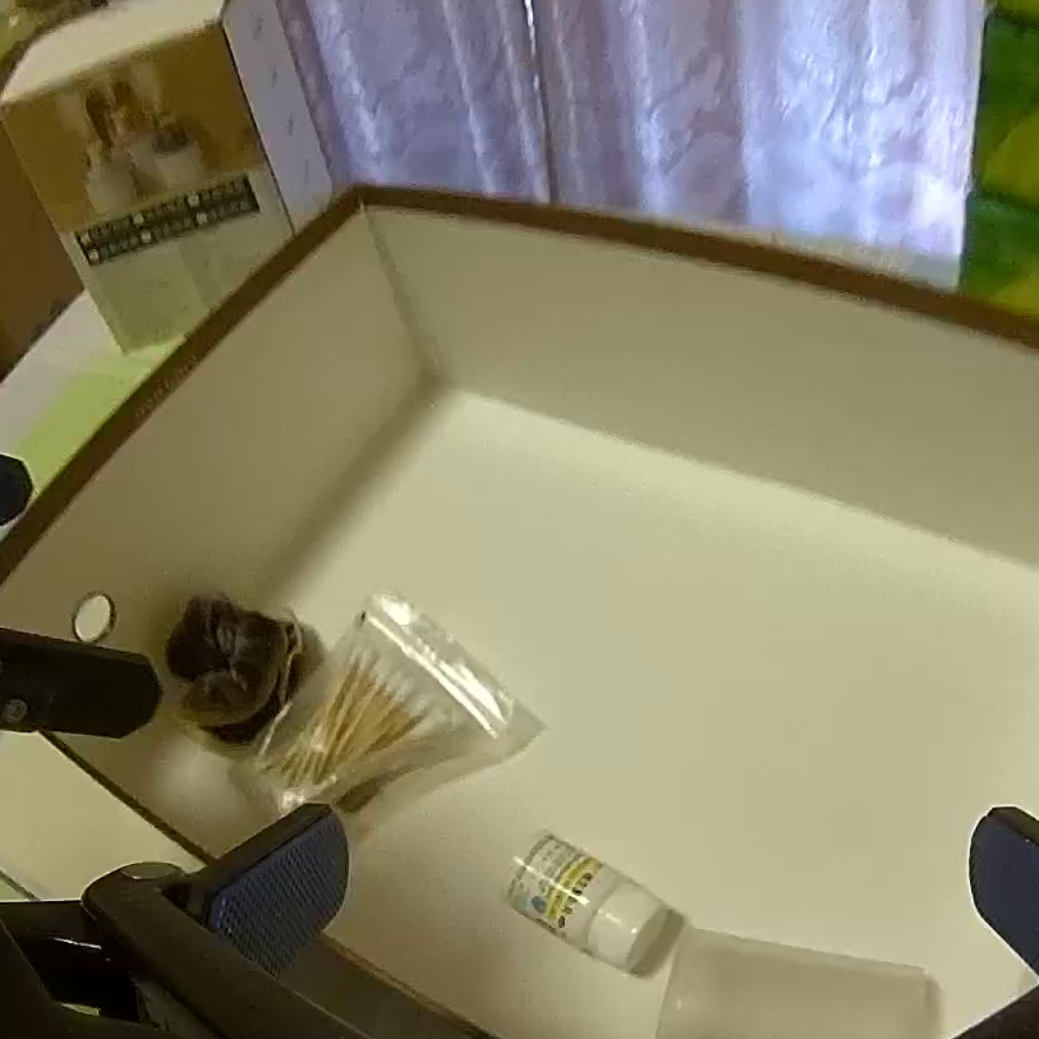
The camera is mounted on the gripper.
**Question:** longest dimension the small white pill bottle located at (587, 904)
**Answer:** 51mm

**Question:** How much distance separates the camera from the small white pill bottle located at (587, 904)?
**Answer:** 271mm

